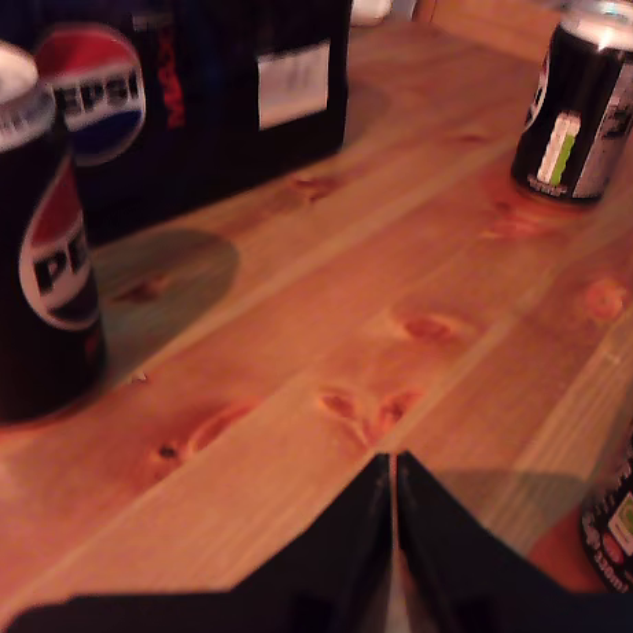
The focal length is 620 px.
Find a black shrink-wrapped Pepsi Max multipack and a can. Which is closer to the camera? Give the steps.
Black shrink-wrapped Pepsi Max multipack: at (192, 102), depth ≈ 31.5 cm
Can: at (13, 330), depth ≈ 19.3 cm
Compare the depths: 19.3 < 31.5
Answer: can
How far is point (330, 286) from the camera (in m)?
0.315
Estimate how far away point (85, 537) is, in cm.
19.7
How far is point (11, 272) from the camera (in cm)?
18.2
